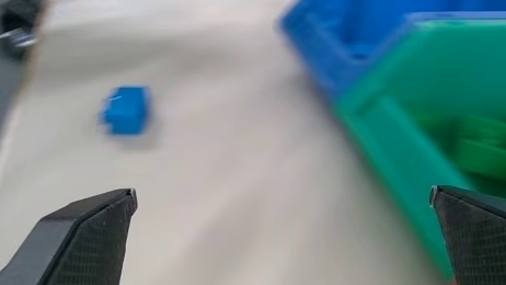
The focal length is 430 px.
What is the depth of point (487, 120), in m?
0.250
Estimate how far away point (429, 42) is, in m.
0.226
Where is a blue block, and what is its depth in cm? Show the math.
Pixel: (126, 109)
Edge pixels: (124, 87), (124, 135)
Size in pixels = 135 - 87 = 48 px
Real size ~ 3.0 cm
Depth = focal length * real size / size in pixels = 430 * 3.0 / 48 = 26.9 cm
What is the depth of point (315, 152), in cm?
26.9
